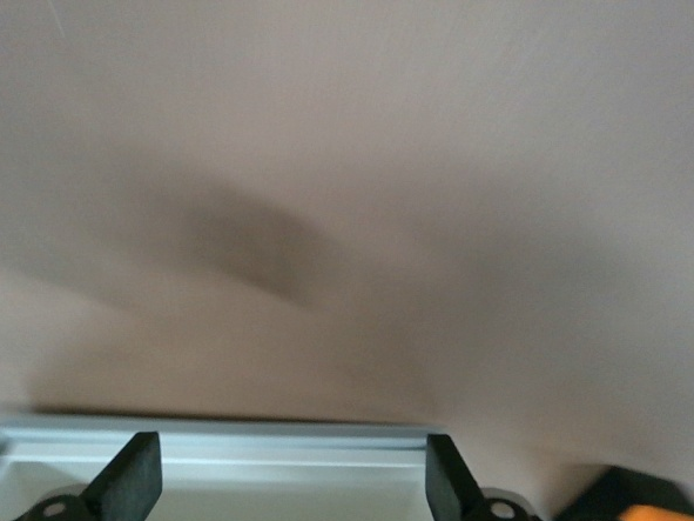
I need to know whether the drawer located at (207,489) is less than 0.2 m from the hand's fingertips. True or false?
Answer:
True
